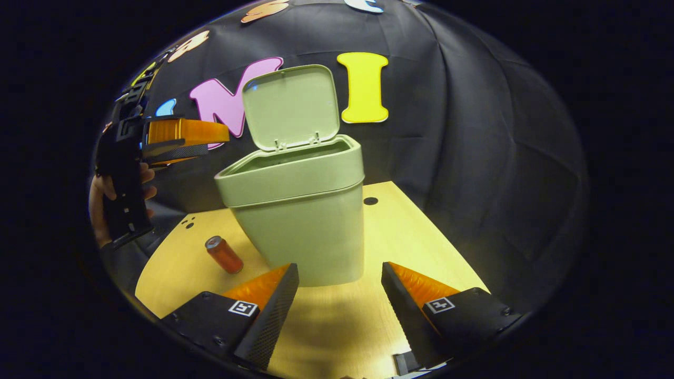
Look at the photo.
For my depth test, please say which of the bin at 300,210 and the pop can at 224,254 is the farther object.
pop can
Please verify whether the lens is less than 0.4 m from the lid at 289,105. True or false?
true
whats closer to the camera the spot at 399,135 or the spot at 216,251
spot at 216,251
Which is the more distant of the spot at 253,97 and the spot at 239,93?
spot at 239,93
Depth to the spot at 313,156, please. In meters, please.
0.352
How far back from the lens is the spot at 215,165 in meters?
0.521
